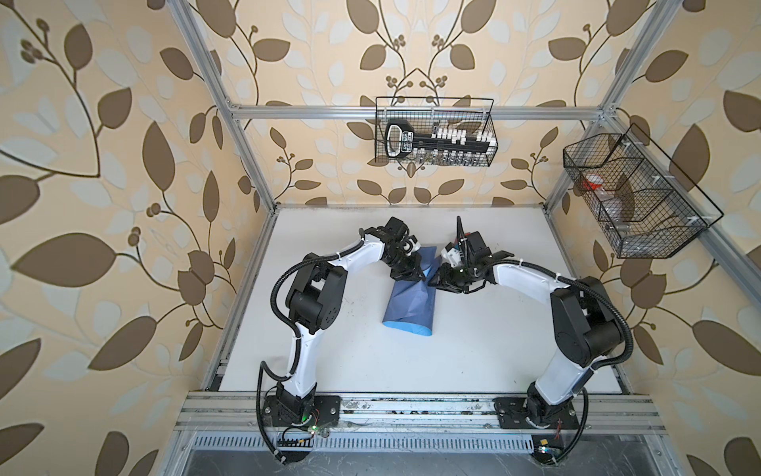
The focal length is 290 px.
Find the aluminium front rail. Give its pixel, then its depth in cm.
(201, 412), 76.4 cm
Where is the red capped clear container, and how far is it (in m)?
(593, 181), 0.821 m
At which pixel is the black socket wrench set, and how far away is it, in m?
(444, 146), 0.847 m
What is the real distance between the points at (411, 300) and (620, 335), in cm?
49.7
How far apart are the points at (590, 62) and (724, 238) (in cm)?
56.8
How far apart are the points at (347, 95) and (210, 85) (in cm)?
39.7
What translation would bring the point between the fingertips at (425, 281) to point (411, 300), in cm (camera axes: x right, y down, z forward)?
-5.0, 5.0, -5.6
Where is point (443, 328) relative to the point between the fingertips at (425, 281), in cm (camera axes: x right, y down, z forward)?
5.3, 14.3, -1.8
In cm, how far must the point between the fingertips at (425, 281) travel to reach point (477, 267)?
24.8
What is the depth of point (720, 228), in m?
0.61
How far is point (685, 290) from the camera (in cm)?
68.5
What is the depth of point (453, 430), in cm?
73.1
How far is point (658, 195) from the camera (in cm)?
71.4
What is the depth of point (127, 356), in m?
0.62
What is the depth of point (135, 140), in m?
0.64
